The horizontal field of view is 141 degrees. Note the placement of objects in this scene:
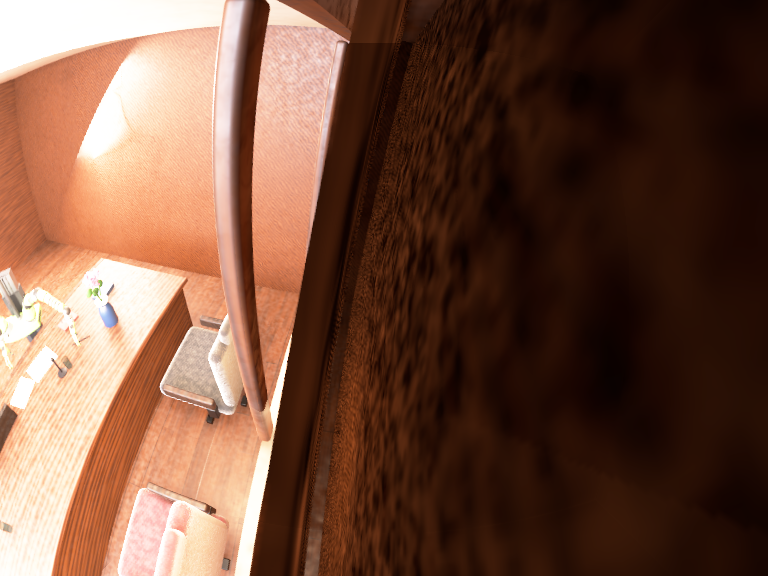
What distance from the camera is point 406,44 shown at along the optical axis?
205.3 cm

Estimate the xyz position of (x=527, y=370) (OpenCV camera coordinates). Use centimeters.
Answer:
(7.4, 4.3, 14.6)

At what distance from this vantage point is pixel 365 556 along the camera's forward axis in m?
0.386

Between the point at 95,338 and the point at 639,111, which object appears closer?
the point at 639,111

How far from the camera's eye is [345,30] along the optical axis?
0.511 m

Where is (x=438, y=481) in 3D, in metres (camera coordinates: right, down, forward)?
(0.044, 0.157, 0.217)

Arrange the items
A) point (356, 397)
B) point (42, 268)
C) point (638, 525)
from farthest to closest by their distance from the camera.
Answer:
point (42, 268) > point (356, 397) > point (638, 525)

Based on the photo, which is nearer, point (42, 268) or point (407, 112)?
point (407, 112)

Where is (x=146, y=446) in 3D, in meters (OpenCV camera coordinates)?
(-2.084, 1.391, 1.933)

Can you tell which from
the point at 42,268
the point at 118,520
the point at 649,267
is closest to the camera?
the point at 649,267

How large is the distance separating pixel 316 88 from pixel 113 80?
2.480m

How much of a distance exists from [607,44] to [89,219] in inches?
213.87

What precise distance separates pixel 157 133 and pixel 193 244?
1.457 metres

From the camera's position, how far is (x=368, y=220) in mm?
3174

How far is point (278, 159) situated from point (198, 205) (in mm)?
1170

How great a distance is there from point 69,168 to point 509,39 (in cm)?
526.5

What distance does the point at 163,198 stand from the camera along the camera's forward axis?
296.3cm

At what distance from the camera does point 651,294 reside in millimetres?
78

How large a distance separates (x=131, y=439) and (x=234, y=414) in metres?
1.005

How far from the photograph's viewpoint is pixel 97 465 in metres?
1.265

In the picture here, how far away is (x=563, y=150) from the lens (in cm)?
13.8

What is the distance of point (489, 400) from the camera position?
17.7 centimetres

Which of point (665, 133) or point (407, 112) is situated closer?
point (665, 133)
